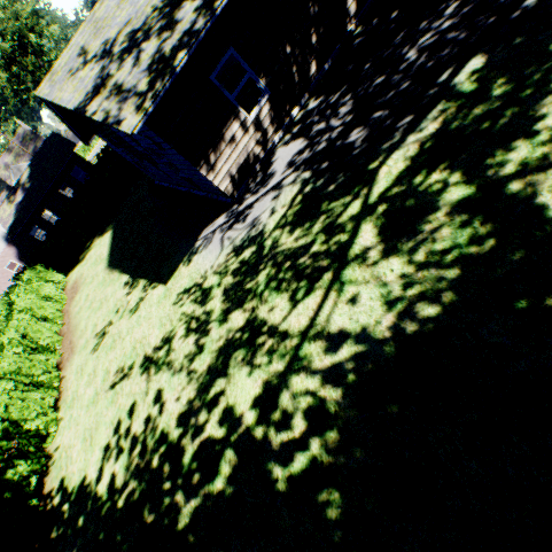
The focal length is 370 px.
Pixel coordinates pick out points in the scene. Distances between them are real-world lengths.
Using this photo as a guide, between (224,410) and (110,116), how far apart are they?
7.38 meters

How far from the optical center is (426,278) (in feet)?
17.8

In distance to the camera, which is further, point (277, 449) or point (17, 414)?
point (17, 414)

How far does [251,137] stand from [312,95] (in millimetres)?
2366

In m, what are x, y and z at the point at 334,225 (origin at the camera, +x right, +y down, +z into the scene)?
(1.18, -1.01, 7.52)

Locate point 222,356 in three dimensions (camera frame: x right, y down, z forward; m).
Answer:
(-1.17, 1.75, 7.84)

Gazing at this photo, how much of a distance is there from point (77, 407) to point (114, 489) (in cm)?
488

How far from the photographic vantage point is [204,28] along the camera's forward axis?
8467mm

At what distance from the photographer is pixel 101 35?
11.3 metres

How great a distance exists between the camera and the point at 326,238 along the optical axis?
7.49m

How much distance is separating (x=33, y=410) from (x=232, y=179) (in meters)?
10.0

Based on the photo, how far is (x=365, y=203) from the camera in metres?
7.21

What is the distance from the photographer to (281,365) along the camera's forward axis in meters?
6.48

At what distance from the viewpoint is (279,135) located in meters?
11.3

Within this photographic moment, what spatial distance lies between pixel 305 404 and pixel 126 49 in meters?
10.1

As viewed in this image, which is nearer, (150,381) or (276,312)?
(276,312)

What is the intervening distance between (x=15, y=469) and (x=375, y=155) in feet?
41.9

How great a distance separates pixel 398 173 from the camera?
7.00 meters

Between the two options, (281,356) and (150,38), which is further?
(150,38)

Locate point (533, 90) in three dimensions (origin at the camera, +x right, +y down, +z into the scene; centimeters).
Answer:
(394, -284, 590)

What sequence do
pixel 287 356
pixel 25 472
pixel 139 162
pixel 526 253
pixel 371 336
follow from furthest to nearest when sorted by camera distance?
pixel 139 162 → pixel 25 472 → pixel 287 356 → pixel 371 336 → pixel 526 253

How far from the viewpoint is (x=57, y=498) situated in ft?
31.6

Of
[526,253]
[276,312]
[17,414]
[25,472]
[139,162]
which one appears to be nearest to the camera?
[526,253]
